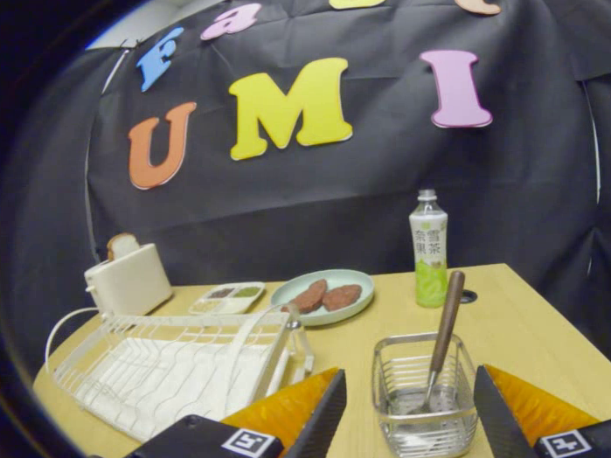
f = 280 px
point (560,192) depth (from camera): 20.3 in
real distance point (374,214) to point (524,297): 16.5 in
point (374,214) z-depth: 27.0 in
point (497,169) depth value: 22.7 in
point (436,116) depth from viewpoint: 23.7 in
3D dist point (497,169) to point (436,116): 8.8 in
camera depth of point (196,307): 23.8 in
point (356,378) distance to camera: 11.5 in
